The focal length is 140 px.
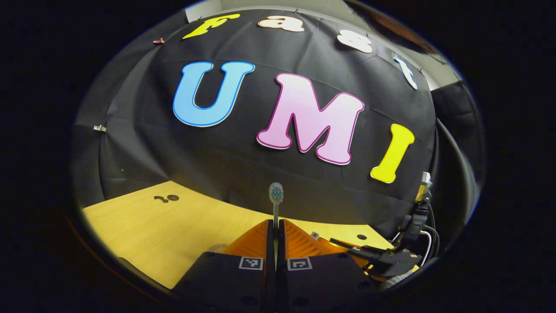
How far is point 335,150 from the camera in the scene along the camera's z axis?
47.5cm

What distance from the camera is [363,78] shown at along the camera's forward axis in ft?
1.350

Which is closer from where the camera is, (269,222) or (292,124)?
(269,222)

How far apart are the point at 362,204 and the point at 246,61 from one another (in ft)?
2.779

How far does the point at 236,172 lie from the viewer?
1.663 ft

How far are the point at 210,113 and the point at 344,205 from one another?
2.240 feet

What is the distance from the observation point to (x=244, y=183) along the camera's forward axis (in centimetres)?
52.1

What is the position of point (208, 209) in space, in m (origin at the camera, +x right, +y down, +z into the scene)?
(-0.276, 0.224, 0.479)

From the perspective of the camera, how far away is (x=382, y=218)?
1.790ft

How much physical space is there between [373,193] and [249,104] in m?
0.671

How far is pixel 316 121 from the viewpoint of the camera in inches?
17.89

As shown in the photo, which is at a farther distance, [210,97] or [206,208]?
[206,208]

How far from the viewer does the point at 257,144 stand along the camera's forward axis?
0.473 metres

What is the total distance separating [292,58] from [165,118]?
60.0 cm

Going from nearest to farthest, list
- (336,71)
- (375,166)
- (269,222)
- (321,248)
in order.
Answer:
1. (321,248)
2. (269,222)
3. (336,71)
4. (375,166)

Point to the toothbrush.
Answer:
[275,204]

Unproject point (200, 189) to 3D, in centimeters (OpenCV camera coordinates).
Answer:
(-35.0, 15.1, 55.5)

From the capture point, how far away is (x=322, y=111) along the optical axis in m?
0.447
